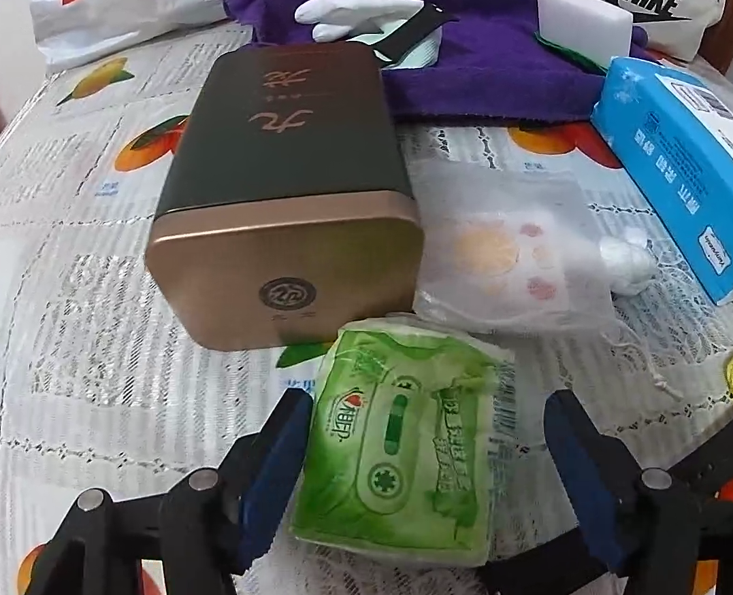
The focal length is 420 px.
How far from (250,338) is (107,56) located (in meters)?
0.39

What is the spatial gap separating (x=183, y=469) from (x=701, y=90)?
34.2 cm

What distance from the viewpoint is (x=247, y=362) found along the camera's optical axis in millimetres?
148

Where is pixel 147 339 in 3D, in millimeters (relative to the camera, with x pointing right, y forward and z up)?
(-89, 152, -17)

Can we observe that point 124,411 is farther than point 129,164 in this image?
No

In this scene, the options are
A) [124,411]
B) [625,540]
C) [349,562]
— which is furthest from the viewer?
[124,411]

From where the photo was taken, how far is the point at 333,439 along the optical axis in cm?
11.0

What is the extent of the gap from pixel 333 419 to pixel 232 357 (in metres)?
0.06

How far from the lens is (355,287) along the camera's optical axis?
12.9 centimetres

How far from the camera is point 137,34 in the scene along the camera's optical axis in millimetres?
302

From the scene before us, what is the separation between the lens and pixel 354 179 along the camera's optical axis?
0.11m

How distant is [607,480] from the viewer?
0.07 m

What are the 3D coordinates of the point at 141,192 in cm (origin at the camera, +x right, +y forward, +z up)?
(-12.4, 19.9, 5.5)

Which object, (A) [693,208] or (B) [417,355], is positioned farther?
(A) [693,208]

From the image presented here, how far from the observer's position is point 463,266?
15.5cm

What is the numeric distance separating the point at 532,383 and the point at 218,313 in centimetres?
11.2

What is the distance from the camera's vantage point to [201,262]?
4.32 inches

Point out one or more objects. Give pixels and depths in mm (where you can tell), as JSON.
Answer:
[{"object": "sheer drawstring pouch", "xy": [512, 252], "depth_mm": 159}, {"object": "green wipes pack", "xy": [399, 443], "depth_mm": 108}, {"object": "dark tin box", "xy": [287, 198], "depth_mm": 108}, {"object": "bench", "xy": [62, 334]}]
